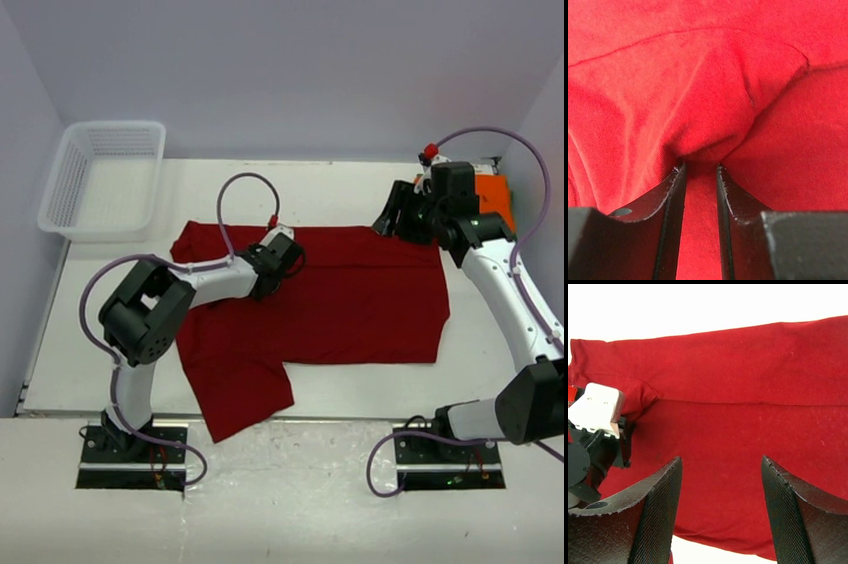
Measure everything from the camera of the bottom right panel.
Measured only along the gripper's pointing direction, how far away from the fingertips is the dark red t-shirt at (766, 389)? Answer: Around 18.2 cm forward.
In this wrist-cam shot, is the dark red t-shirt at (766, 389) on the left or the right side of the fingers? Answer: Right, I think.
